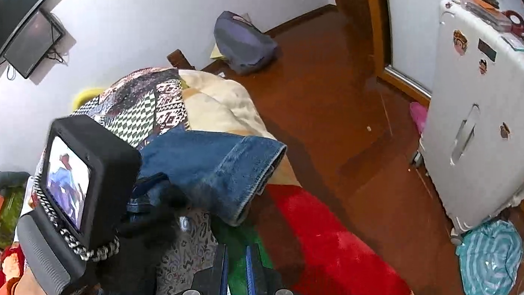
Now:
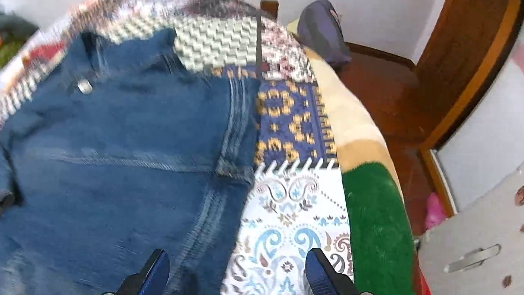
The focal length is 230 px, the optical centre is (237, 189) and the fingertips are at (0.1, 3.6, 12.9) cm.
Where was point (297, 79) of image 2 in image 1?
[175, 124]
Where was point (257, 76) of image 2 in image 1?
[154, 139]
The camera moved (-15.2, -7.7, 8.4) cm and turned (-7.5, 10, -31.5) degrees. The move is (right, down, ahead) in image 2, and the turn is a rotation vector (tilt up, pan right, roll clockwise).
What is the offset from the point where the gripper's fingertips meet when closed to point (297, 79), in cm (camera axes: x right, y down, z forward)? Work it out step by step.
Same point in image 1: (175, 124)
Lens distortion: too large to triangulate
Estimated depth ≈ 25.1 cm
Right of the camera ≈ 7.3 cm
Down from the camera ≈ -13.3 cm
From the fingertips = (right, down, depth) − fingertips = (7.3, -13.3, 25.1) − (0.1, 3.6, 12.9) = (7.2, -16.9, 12.2) cm
Would closing now pinch that exact spot? no
